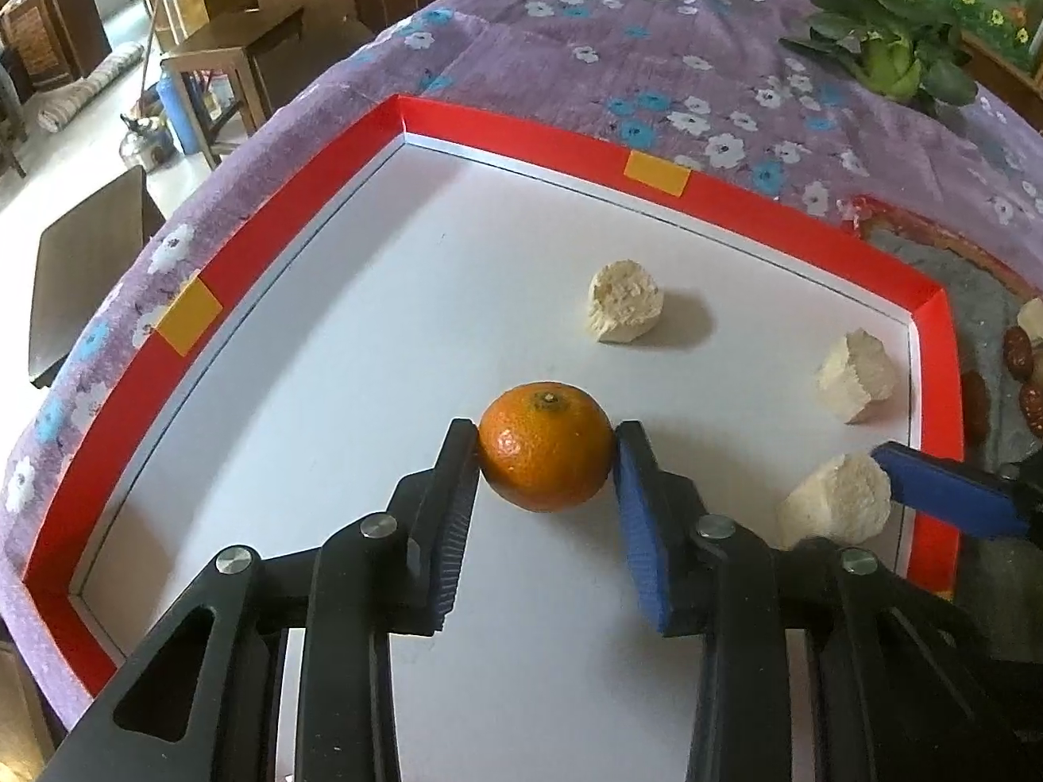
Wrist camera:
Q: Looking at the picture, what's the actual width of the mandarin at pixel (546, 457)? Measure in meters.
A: 0.03 meters
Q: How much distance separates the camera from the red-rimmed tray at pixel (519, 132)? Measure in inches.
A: 8 inches
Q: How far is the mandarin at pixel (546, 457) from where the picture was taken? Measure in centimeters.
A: 10 centimeters
